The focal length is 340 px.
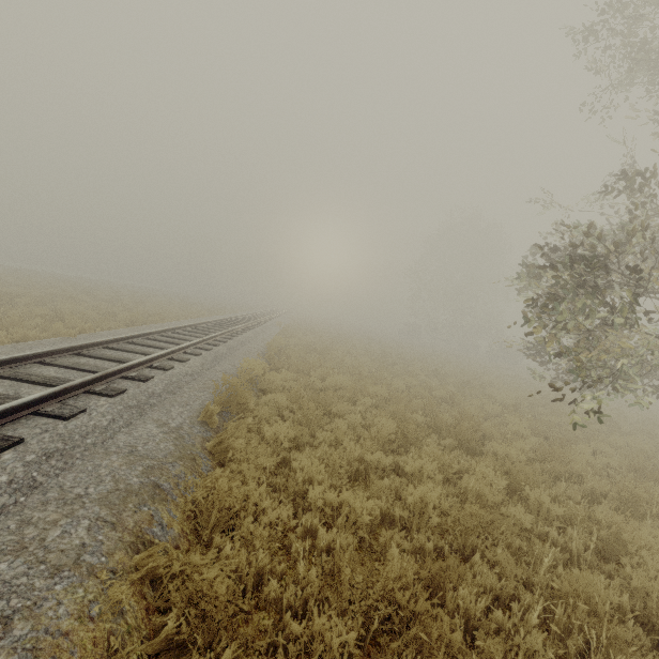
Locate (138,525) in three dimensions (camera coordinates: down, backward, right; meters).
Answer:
(1.87, -3.25, -1.82)

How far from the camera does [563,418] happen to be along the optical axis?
1227 cm

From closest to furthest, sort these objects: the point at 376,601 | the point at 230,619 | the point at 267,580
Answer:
the point at 230,619 → the point at 376,601 → the point at 267,580

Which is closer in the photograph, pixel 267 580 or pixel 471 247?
pixel 267 580

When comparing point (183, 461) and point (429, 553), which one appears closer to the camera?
point (429, 553)

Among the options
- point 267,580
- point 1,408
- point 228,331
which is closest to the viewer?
point 267,580

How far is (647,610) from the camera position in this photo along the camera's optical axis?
3.67 meters

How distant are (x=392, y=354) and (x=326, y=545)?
21193 millimetres

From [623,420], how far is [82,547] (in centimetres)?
1876

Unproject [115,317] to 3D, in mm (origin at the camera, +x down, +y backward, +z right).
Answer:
(-564, -15750, -9889)

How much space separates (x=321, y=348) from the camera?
18.2 metres

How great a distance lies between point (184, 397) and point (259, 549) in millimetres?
3861

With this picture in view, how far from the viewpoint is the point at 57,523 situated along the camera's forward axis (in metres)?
2.93

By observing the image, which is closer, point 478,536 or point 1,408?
point 1,408

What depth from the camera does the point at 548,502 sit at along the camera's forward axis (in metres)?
5.26

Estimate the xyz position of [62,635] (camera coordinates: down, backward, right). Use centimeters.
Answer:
(197, -220, -172)

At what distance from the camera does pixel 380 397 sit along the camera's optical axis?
10208 mm

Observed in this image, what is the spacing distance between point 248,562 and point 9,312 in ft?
44.8

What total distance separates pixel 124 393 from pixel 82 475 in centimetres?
241

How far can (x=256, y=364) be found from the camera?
8955 mm

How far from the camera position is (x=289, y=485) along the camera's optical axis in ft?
15.6

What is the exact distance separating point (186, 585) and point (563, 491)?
21.6 feet

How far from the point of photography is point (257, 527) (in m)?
3.75
